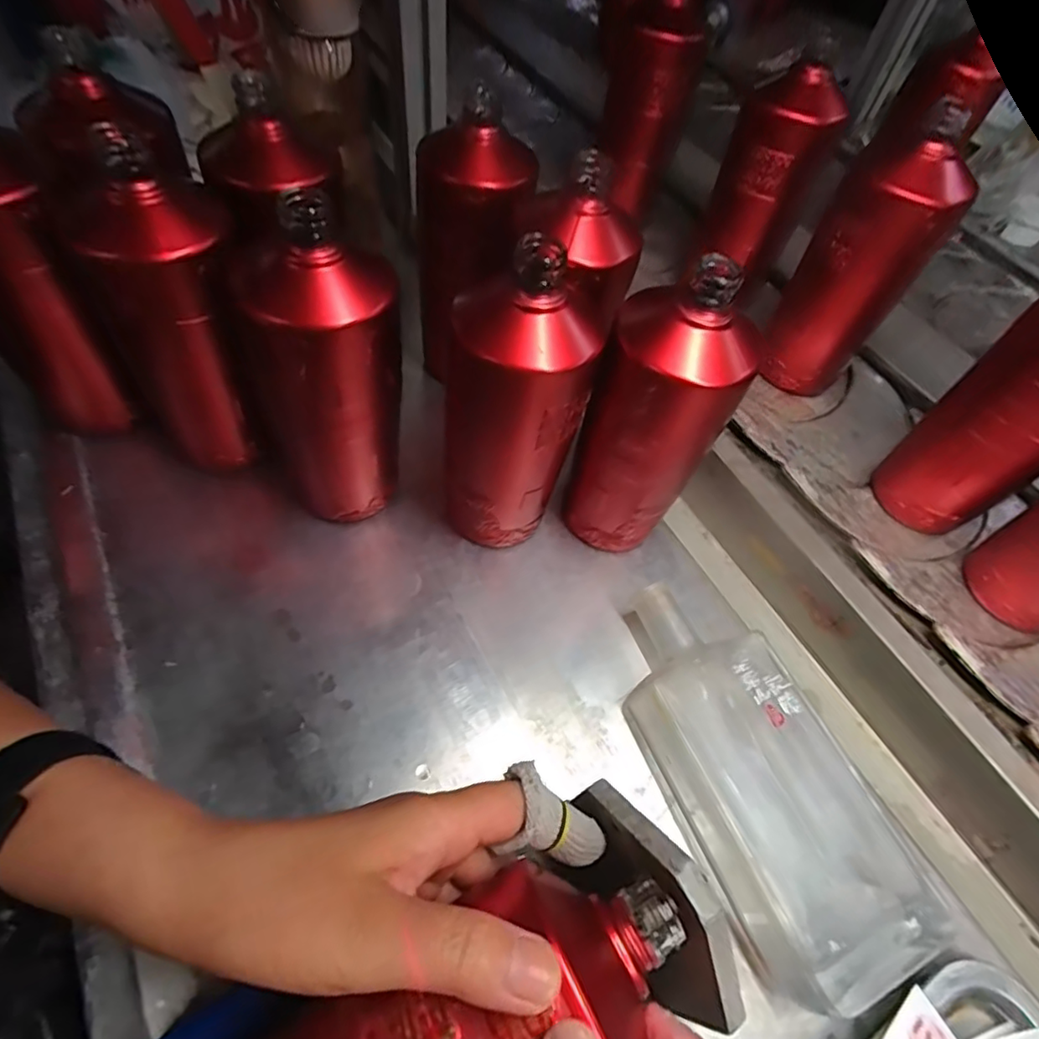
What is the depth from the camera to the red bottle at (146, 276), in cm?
35.1
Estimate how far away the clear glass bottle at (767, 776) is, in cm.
33.1
